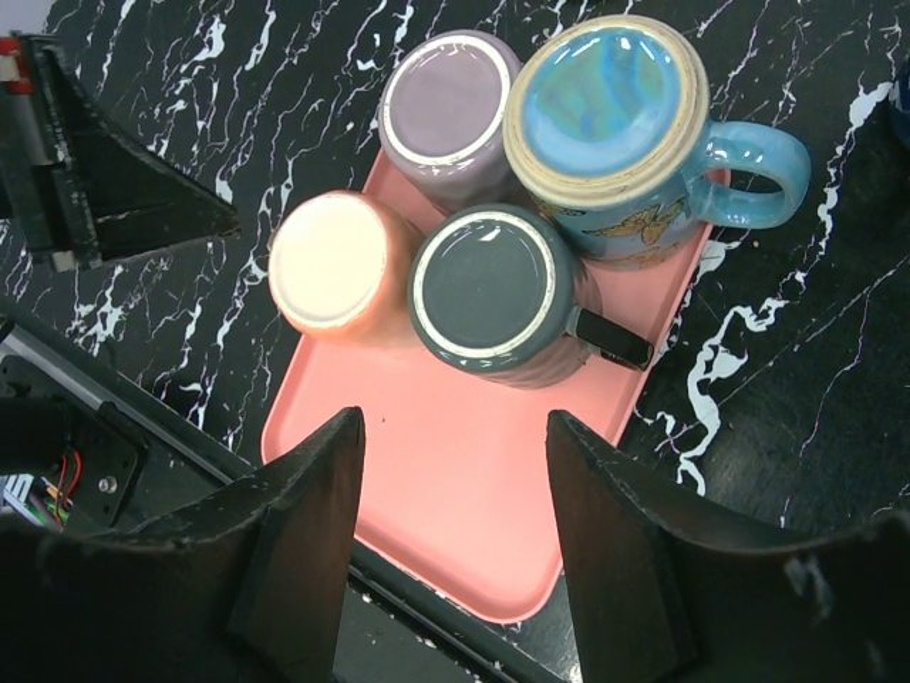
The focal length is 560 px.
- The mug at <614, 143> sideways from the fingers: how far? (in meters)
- 0.063 m right.
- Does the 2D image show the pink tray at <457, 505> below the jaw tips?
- Yes.
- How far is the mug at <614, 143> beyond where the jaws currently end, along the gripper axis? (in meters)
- 0.121 m.
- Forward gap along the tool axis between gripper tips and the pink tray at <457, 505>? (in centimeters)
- 6.6 cm.
